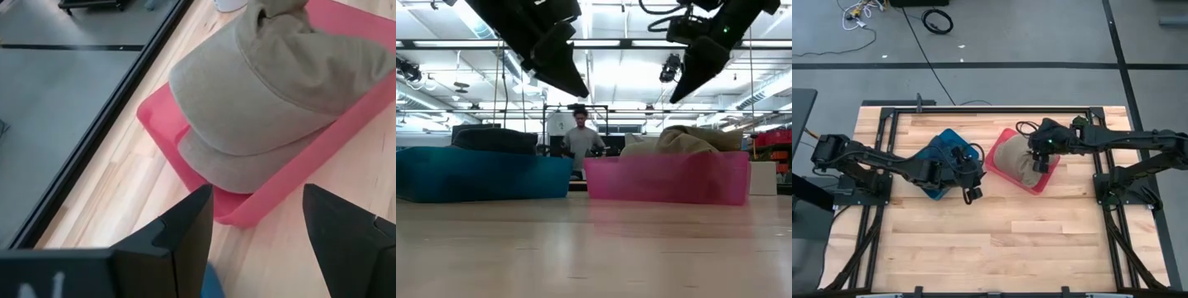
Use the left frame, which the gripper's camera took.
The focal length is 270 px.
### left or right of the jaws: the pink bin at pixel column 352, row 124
Horizontally, the pink bin at pixel column 352, row 124 is offset from the gripper to the right.

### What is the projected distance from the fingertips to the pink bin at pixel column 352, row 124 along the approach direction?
Along where the gripper points, the separation between its tips and the pink bin at pixel column 352, row 124 is 6.2 inches.

